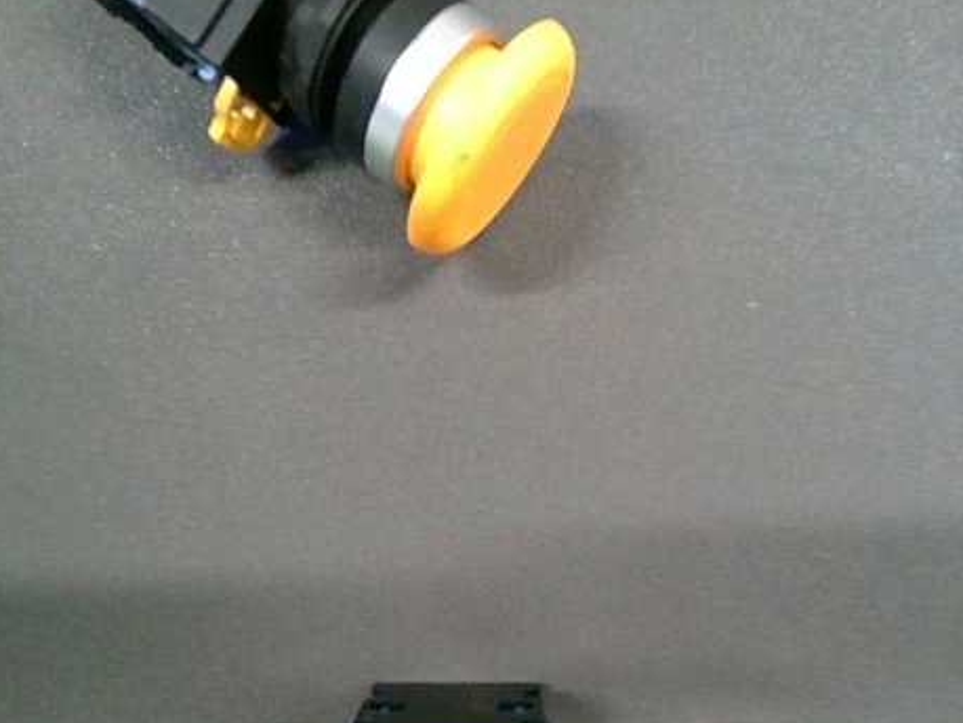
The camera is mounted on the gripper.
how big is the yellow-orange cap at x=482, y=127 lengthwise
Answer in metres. 0.035 meters.
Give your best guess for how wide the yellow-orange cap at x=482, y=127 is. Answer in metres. 0.020 meters.
